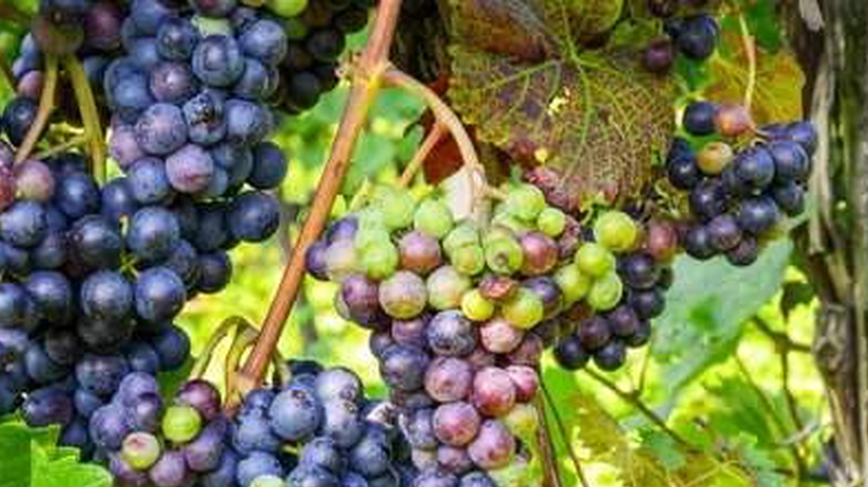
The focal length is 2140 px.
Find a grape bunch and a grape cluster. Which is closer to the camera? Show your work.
Grape bunch: pixel (738, 180), depth ≈ 83.9 cm
Grape cluster: pixel (34, 277), depth ≈ 74.5 cm
Depths: 74.5 < 83.9
Closer to the camera: grape cluster
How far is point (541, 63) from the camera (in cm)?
83.8
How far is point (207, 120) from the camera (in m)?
0.749
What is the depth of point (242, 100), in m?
0.762
